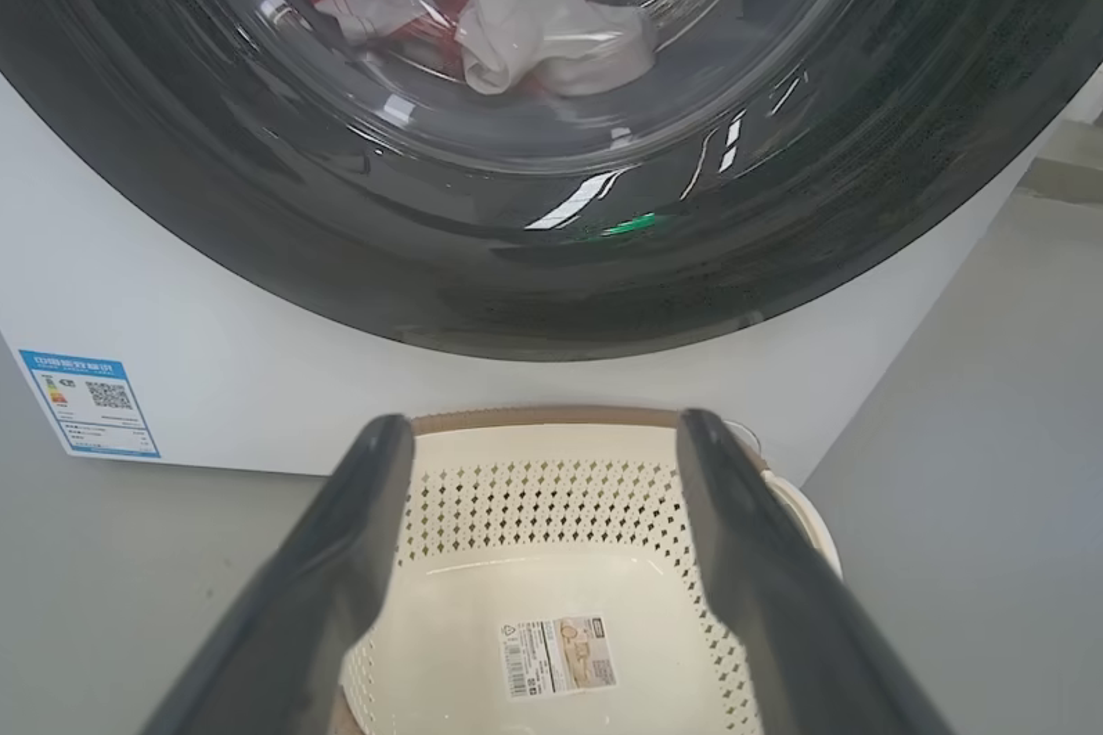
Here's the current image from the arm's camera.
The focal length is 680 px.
Ranking the objects by how close they appear to the image's bottom edge, closest first, does the paper label near 552,651 rank above the small blue label near 85,391?
yes
Is the x-value of the small blue label near 85,391 larger than that of the paper label near 552,651 in the image?
no
If this image loads line by line from the bottom up, which of the small blue label near 85,391 or the paper label near 552,651 appears on screen first?
the paper label
If the small blue label near 85,391 got shoved away from the paper label near 552,651, would it move to the right from the camera's view?
no
